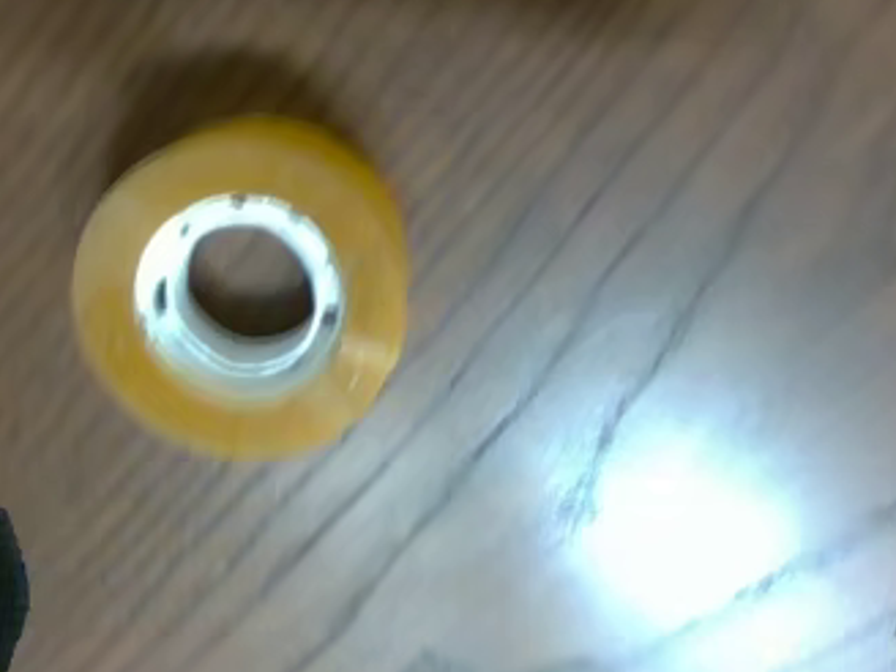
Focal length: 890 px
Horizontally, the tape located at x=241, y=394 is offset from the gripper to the left.
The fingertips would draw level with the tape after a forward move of 55 millimeters.
